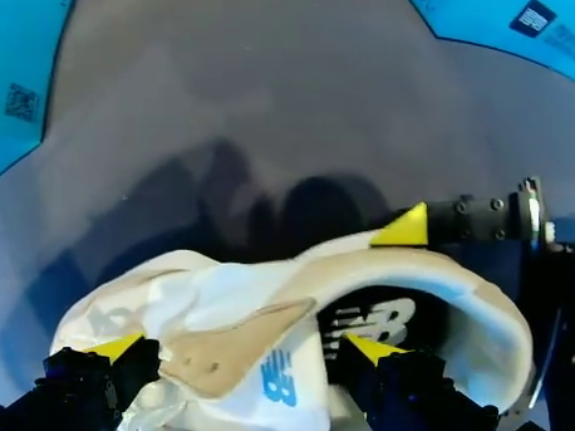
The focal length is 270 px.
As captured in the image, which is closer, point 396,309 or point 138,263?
point 396,309

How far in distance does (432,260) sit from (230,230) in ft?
0.412

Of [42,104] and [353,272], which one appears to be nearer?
[353,272]

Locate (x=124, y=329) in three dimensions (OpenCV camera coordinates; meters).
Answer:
(-0.088, 0.062, 0.116)

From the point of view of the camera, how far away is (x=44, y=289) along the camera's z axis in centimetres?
17.8

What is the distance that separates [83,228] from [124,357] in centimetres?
16.8

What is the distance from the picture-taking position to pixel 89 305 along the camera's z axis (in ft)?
0.401

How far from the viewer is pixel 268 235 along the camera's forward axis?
0.567 feet

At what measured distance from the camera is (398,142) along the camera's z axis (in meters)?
0.173

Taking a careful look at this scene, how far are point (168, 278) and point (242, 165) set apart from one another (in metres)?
0.091

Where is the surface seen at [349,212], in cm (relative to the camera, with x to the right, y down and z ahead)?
(4.1, -0.2, 17.2)

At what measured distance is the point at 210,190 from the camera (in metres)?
0.176

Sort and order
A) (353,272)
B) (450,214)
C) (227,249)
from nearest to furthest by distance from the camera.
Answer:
1. (353,272)
2. (450,214)
3. (227,249)

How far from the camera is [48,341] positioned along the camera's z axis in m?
0.176

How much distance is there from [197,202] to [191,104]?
7.7 cm

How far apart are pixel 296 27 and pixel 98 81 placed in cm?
19.1

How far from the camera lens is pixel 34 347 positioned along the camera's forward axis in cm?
17.6

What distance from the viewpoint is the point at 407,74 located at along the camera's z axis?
0.175 meters

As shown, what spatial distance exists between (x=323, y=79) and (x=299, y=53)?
3.0 cm

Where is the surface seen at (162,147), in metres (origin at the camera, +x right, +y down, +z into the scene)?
(-0.091, -0.053, 0.179)

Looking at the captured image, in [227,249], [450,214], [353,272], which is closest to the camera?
[353,272]

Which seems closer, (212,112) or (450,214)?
(450,214)

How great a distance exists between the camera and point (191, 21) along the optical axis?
0.606 feet
